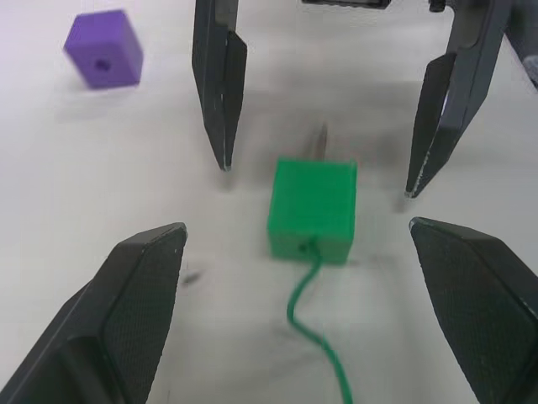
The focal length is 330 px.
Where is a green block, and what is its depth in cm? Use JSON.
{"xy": [313, 204], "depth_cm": 11.8}
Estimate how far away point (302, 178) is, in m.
0.125
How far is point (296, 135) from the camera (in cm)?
17.0
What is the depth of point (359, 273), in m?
0.130
